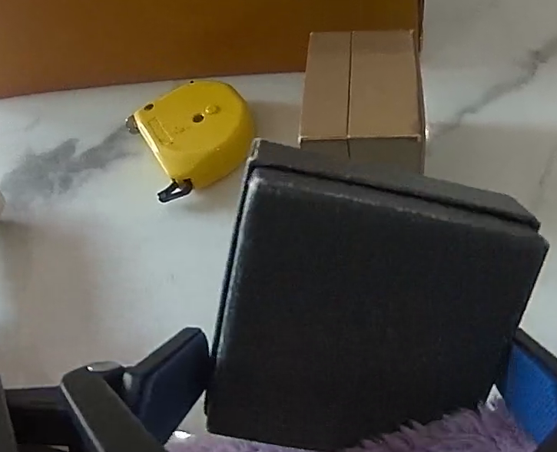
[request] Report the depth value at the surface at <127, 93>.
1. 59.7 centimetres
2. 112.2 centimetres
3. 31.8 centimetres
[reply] 3
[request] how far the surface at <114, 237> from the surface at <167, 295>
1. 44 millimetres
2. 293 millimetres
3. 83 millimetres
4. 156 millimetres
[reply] 1
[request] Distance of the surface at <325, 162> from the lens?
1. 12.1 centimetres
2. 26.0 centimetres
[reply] 1
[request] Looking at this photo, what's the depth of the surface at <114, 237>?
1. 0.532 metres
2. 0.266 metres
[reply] 2
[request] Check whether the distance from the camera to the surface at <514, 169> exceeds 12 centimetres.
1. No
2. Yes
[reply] 2
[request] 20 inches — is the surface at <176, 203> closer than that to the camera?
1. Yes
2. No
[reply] 1
